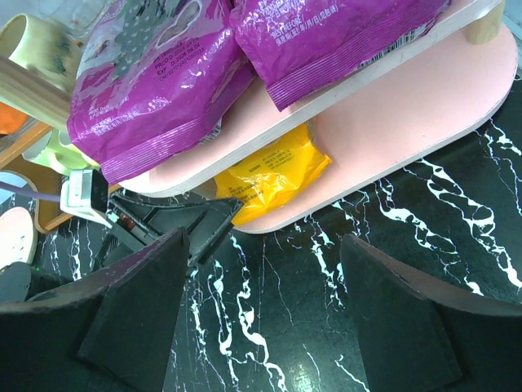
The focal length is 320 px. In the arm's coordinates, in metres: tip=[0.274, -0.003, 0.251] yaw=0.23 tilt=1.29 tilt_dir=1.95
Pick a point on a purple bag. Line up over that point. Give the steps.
Purple bag: at (164, 69)
Going straight down, the gripper lands at: (367, 289)
Gap right in the picture: about -0.050 m
Gap up in the picture: about 0.104 m
Picture right, in the arm's axes = (cos(yaw), sin(yaw)) = (cos(0.23), sin(0.23)) = (0.974, 0.228)
Picture up, in the arm's axes = (-sin(yaw), cos(yaw)) = (-0.228, 0.974)
Move = gap right * picture right + gap up * picture up = -0.050 * (0.974, 0.228) + 0.104 * (-0.228, 0.974) = (-0.072, 0.090) m
Target = tip + move = (0.274, -0.003) + (-0.072, 0.090) = (0.202, 0.087) m
Distance to move = sqrt((-0.072)^2 + 0.090^2) = 0.115 m
Already lined up (within 0.02 m)? 0.115 >= 0.02, so no
